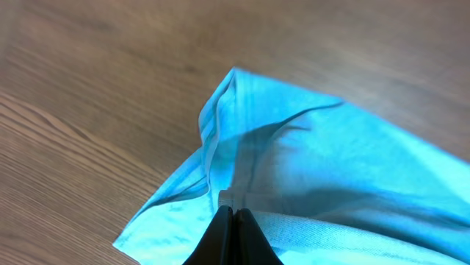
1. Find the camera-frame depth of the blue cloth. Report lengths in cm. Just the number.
25.9
